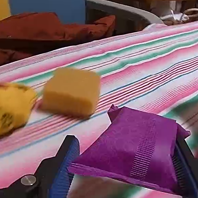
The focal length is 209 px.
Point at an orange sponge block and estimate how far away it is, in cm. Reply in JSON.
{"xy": [72, 93], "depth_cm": 22.3}
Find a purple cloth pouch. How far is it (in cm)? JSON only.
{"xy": [132, 149], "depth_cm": 9.7}
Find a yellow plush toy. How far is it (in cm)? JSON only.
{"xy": [3, 108], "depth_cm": 18.2}
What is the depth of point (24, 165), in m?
0.17
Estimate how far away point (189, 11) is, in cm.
105.5
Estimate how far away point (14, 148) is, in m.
0.18
